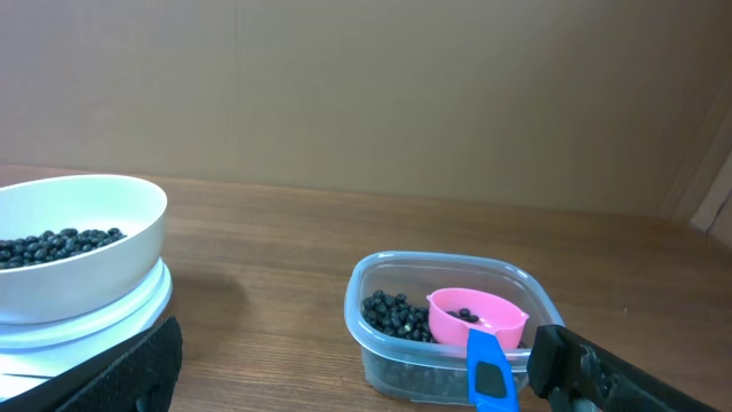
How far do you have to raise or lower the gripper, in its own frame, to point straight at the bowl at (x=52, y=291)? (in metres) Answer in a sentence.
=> The up/down move of the end effector in its own frame that lines it up with the bowl at (x=52, y=291) is 0.087 m down.
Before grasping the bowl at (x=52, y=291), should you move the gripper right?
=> No.
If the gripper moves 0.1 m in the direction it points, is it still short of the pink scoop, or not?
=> Yes.
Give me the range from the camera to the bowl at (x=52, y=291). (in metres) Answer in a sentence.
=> The range from the camera to the bowl at (x=52, y=291) is 0.251 m.
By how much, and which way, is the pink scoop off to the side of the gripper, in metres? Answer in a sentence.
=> To line the gripper up with the pink scoop, it needs to move 0.079 m right.
